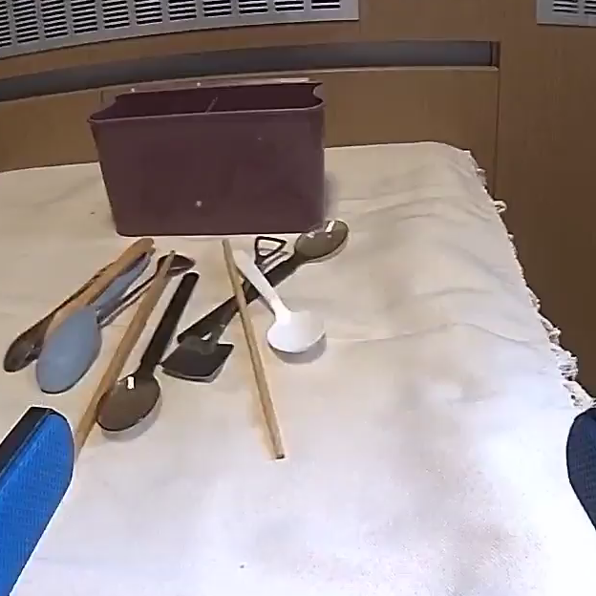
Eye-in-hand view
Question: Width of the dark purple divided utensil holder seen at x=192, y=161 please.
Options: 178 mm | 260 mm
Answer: 178 mm

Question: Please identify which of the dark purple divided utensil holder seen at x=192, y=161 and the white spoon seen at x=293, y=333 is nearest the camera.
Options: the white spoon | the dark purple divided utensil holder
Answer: the white spoon

